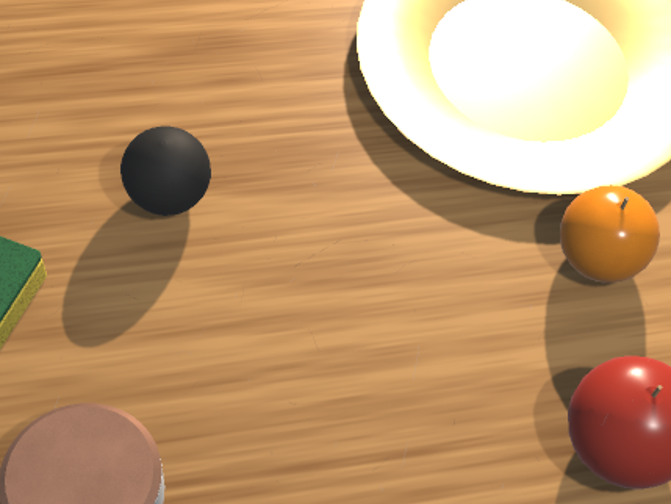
[request] Let me know whether the can at (x=82, y=486) is farther from the camera than 40 inches. (Y/N)
[reply] N
[request] how far away is the plate at (x=532, y=61) from the camera in this shot
(Unit: inches) Reply in plain English.
[reply] I'd say 32.2 inches.
[request] What depth does the camera see the ball at (x=166, y=171) at (inches)? Reply in plain English.
[reply] The camera is 26.8 inches from the ball at (x=166, y=171).
[request] Tell me if pixel (x=404, y=243) is farther away than pixel (x=61, y=410). (Y/N)
[reply] Y
